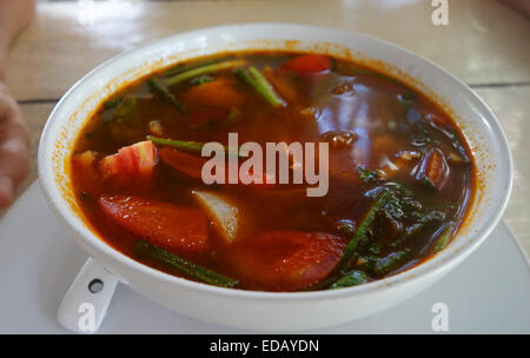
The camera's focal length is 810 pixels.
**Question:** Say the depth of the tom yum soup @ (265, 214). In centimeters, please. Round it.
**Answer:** It's 32cm away.

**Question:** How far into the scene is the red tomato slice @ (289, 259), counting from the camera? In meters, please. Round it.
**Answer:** Approximately 0.30m.

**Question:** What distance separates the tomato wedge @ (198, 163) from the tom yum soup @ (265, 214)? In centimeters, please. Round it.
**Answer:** Somewhere around 4cm.

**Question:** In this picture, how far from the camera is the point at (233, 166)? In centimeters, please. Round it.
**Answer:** The depth is 33cm.

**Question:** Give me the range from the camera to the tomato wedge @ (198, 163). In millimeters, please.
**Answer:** 339mm from the camera.

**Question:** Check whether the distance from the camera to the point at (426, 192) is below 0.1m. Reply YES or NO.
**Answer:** NO

